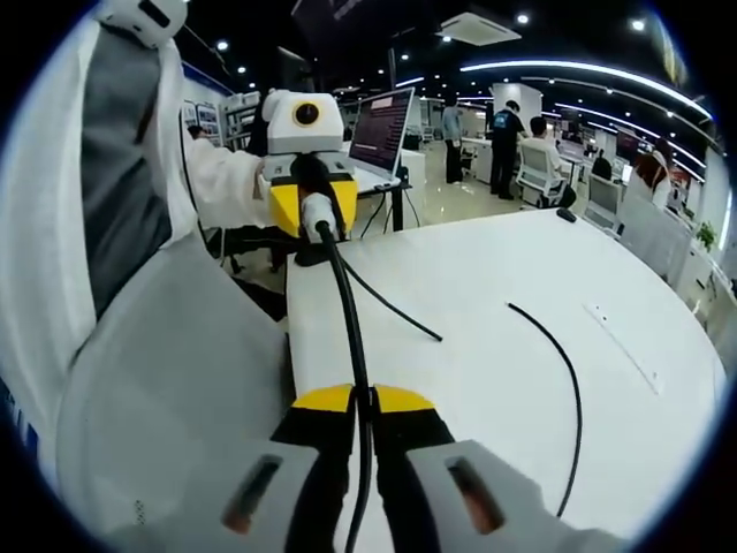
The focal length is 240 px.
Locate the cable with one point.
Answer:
(346, 297)

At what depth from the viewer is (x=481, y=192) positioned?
3298 mm

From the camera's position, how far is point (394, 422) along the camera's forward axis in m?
0.076

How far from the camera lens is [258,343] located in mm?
314

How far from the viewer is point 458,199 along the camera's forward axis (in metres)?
3.023

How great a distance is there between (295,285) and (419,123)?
571.2 cm

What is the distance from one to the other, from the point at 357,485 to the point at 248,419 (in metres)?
0.146

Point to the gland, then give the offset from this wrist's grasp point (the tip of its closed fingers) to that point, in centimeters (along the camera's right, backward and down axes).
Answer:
(316, 217), offset (-3.8, -2.3, -10.0)

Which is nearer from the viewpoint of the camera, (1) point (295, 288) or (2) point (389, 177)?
(1) point (295, 288)

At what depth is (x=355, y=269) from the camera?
53.3 centimetres

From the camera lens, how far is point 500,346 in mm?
334

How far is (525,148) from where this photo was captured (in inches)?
80.73

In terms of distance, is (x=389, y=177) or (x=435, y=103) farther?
(x=435, y=103)

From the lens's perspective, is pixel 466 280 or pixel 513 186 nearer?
pixel 466 280

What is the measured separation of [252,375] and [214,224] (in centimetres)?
23.3

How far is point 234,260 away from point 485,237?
1.847 meters

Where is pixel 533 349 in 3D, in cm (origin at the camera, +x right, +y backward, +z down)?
(26.7, -31.6, 11.6)

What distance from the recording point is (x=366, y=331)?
1.270 feet

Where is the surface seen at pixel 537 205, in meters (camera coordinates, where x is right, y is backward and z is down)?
(2.203, -2.524, -0.951)
